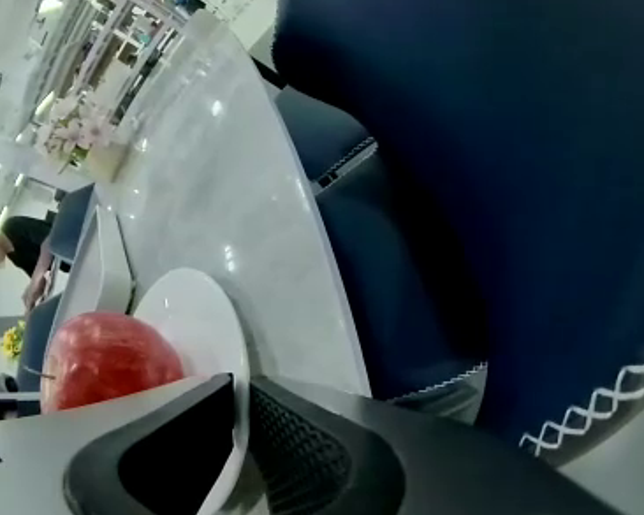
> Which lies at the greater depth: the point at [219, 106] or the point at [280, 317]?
The point at [219, 106].
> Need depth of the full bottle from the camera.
No full bottle in view.
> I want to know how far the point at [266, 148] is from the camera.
16.4 centimeters.
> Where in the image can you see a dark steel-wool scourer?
No dark steel-wool scourer visible.
